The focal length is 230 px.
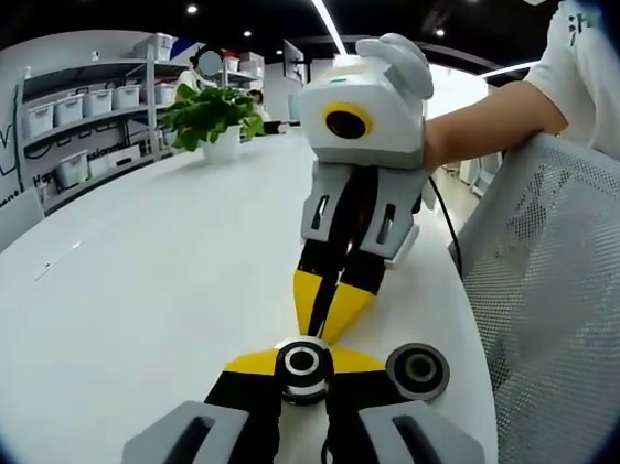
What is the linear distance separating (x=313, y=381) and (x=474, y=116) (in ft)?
1.012

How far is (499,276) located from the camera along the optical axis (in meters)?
0.167

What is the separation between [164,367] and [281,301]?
4.37 inches

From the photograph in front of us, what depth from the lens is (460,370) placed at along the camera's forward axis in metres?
0.116

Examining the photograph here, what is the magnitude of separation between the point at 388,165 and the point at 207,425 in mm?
165

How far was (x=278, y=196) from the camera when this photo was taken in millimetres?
411

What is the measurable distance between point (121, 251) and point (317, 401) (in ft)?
1.055

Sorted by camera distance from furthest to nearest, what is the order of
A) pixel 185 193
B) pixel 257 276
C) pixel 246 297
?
pixel 185 193 → pixel 257 276 → pixel 246 297

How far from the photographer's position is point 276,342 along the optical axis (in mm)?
151

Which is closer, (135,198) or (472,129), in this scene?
(472,129)

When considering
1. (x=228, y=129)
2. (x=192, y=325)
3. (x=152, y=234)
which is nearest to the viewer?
(x=192, y=325)

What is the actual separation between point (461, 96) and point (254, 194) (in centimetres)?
564.3

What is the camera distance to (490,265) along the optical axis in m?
0.185

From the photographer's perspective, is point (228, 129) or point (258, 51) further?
point (258, 51)

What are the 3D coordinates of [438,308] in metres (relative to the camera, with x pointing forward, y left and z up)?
(0.173, -0.112, -0.065)

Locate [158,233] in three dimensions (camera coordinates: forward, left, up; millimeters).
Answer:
(303, 231, 1)

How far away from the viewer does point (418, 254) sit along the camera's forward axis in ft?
0.812

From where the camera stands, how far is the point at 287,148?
96.4 centimetres

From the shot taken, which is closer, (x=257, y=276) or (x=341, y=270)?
(x=341, y=270)

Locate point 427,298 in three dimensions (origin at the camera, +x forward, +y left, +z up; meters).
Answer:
(0.185, -0.105, -0.059)

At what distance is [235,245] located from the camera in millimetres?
269

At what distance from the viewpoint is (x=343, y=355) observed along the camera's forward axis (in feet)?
0.321

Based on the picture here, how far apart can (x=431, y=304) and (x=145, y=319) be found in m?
0.255
